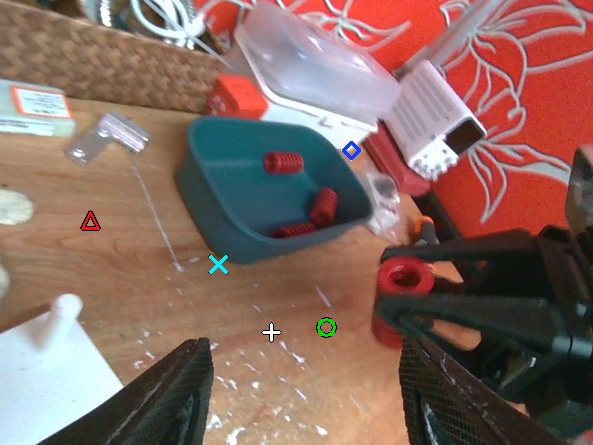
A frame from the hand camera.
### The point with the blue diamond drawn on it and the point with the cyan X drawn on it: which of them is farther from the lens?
The point with the blue diamond drawn on it.

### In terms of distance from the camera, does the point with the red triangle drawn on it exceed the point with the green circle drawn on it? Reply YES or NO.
NO.

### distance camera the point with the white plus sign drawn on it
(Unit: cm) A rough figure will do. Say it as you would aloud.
Thirty-five centimetres.

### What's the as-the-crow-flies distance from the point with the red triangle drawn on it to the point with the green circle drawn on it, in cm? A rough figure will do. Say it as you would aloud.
Twenty-six centimetres.

